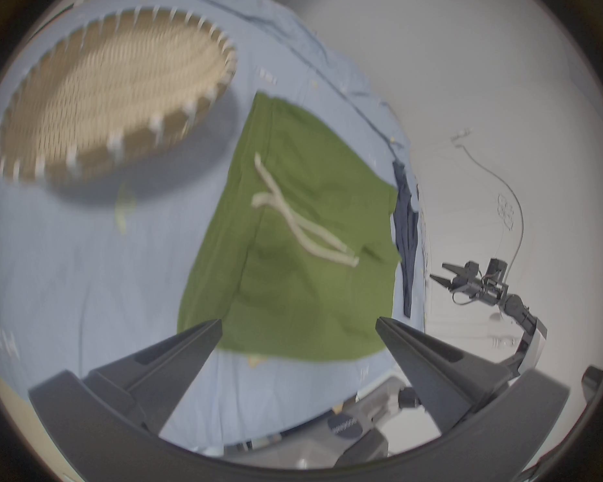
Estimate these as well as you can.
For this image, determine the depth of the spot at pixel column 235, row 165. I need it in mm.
Maybe 177 mm.
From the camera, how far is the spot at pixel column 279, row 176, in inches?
Roughly 8 in from the viewpoint.
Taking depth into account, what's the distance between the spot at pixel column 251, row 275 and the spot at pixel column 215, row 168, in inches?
That's roughly 5 in.
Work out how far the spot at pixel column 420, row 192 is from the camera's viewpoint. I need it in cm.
Estimated at 102 cm.
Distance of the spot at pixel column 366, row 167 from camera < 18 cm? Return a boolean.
false
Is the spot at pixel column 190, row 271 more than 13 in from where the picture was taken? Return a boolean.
false
